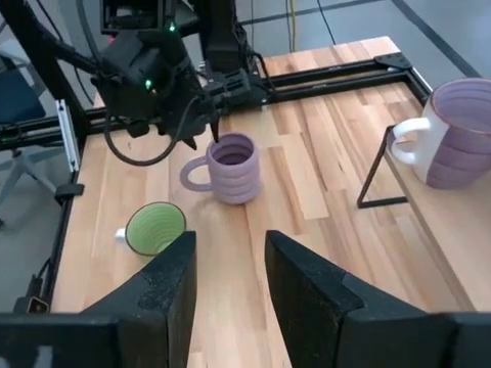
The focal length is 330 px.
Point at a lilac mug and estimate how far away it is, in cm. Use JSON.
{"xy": [230, 168], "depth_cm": 51.8}
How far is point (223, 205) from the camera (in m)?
0.596
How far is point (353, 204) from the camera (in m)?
0.555
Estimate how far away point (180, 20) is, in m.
0.929
